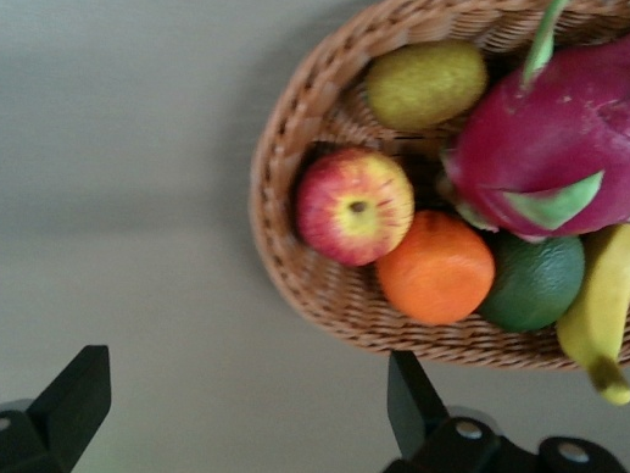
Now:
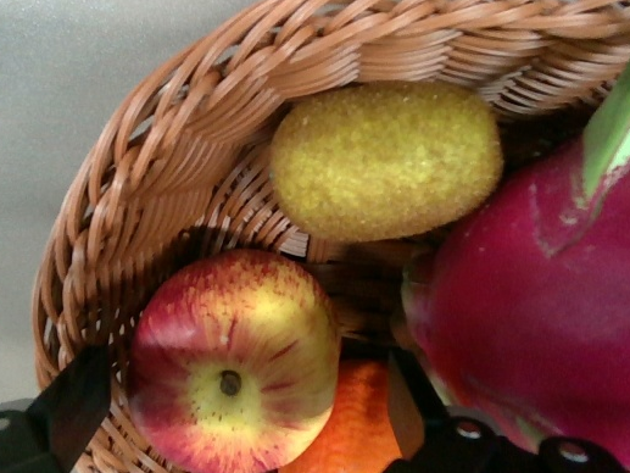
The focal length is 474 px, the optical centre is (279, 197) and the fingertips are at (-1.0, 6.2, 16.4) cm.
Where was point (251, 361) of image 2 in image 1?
[370, 191]
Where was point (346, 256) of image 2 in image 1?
[405, 150]
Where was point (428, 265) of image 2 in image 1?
[454, 139]
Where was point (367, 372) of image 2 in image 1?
[425, 212]
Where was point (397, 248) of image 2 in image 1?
[436, 137]
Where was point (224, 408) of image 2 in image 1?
[356, 220]
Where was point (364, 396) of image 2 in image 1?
[425, 222]
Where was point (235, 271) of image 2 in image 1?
[352, 151]
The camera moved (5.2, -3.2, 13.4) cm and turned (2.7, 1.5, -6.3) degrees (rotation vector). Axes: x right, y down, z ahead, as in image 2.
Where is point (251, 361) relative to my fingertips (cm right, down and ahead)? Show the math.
Same point in image 1: (370, 191)
Lens distortion: small
Corrected for the turn = (370, 191) rotated by (-2.7, -1.5, 6.3) degrees = (356, 223)
Shift in y = 223 - 361 = -138 px
Pixels from centre = 223 - 197 = 26 px
Depth = (focal length * move down - pixels from centre * move ahead) / shift = (474 * (-3.2) - 26 * 13.4) / (-138) = (-1516.8 - 348.4) / (-138) = -1865.2 / (-138) = 13.5 cm
Right of the camera = (x - centre x) * depth / focal length = (251 - 279) * 13.5 / 474 = -0.8 cm
Down from the camera = (y - centre y) * depth / focal length = (361 - 197) * 13.5 / 474 = 4.7 cm
Offset = (right, down, depth) - fingertips = (-0.8, 4.7, 13.5) - (-1.0, 6.2, 16.4) = (0.2, -1.5, -2.9) cm
Would the fingertips close on that exact spot? maybe
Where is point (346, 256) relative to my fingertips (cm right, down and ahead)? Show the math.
Same point in image 1: (405, 150)
Lens distortion: small
Corrected for the turn = (405, 150) rotated by (-2.7, -1.5, 6.3) degrees = (395, 186)
Shift in y = 186 - 256 = -70 px
Pixels from centre = 186 - 197 = -11 px
Depth = (focal length * move down - pixels from centre * move ahead) / shift = (474 * (-3.2) - (-11) * 13.4) / (-70) = (-1516.8 - (-147.4)) / (-70) = -1369.4 / (-70) = 19.6 cm
Right of the camera = (x - centre x) * depth / focal length = (346 - 279) * 19.6 / 474 = 2.8 cm
Down from the camera = (y - centre y) * depth / focal length = (256 - 197) * 19.6 / 474 = 2.4 cm
Offset = (right, down, depth) - fingertips = (2.8, 2.4, 19.6) - (-1.0, 6.2, 16.4) = (3.8, -3.8, 3.2) cm
Would the fingertips close on that exact spot? no
